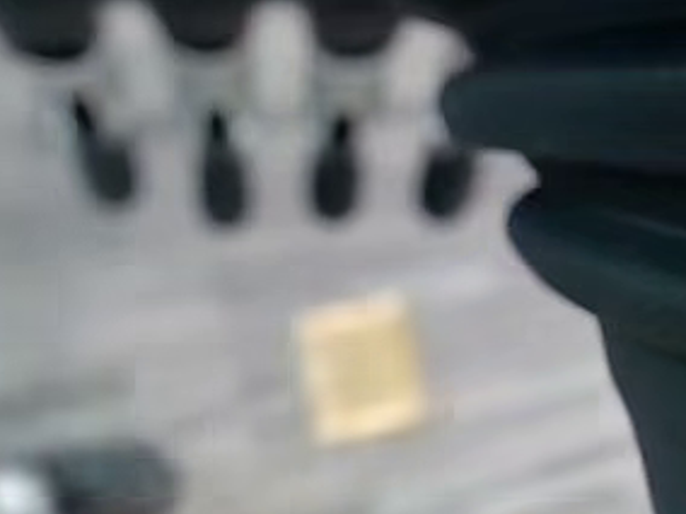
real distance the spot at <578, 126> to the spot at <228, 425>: 53 centimetres
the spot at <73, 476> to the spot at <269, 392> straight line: 16 centimetres
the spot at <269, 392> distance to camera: 60 centimetres
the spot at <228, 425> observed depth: 58 centimetres
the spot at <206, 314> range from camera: 60 centimetres
